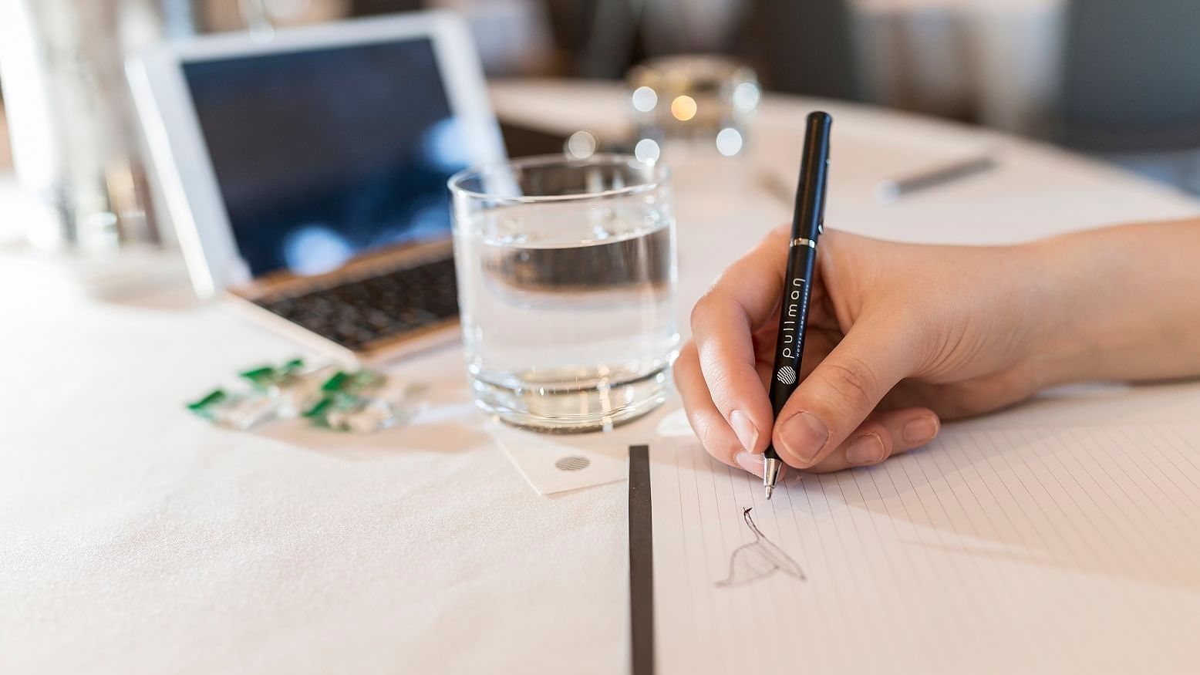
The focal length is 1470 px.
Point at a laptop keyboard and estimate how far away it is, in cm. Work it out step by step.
Location: (375, 304)
Edge pixels: (257, 304), (456, 292)
Apparent span = sqrt((456 - 257)^2 + (304 - 292)^2) = 199 px
Actual span ≈ 8.8 cm
Distance from the camera = focal length * actual span / apparent span = 1470 * 8.8 / 199 = 65.0 cm
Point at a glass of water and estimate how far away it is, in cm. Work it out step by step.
Location: (565, 290)
Edge pixels: (558, 155), (575, 429)
Apparent span = sqrt((575 - 558)^2 + (429 - 155)^2) = 275 px
Actual span ≈ 9.9 cm
Distance from the camera = focal length * actual span / apparent span = 1470 * 9.9 / 275 = 52.9 cm
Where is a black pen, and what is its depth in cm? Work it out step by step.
Location: (798, 274)
Edge pixels: (770, 497), (820, 112)
Apparent span = sqrt((820 - 770)^2 + (497 - 112)^2) = 388 px
Actual span ≈ 13.0 cm
Distance from the camera = focal length * actual span / apparent span = 1470 * 13.0 / 388 = 49.3 cm
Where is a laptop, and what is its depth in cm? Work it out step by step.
Location: (321, 174)
Edge pixels: (192, 41), (455, 336)
Apparent span = sqrt((455 - 192)^2 + (336 - 41)^2) = 395 px
Actual span ≈ 19.2 cm
Distance from the camera = focal length * actual span / apparent span = 1470 * 19.2 / 395 = 71.5 cm
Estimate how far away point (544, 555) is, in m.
0.452
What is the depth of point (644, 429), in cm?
52.9
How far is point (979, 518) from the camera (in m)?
0.455
